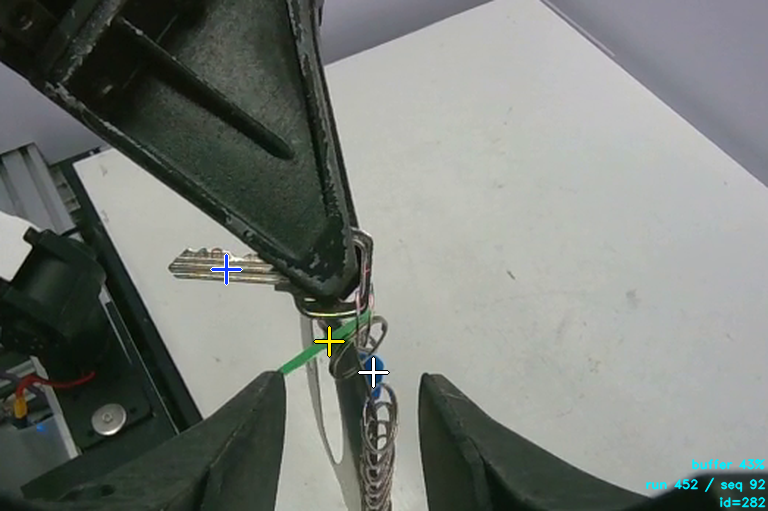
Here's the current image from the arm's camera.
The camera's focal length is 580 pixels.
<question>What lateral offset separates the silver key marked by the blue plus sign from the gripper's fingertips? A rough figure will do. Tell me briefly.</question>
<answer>Best guess: 3cm left.</answer>
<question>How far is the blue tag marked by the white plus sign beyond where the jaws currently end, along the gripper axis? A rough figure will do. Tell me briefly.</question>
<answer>I'd say 1cm.</answer>
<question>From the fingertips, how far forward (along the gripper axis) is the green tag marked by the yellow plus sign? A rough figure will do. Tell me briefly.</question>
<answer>Around 1cm forward.</answer>
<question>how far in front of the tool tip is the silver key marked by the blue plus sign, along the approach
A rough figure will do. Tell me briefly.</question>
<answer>Approx. 2cm.</answer>
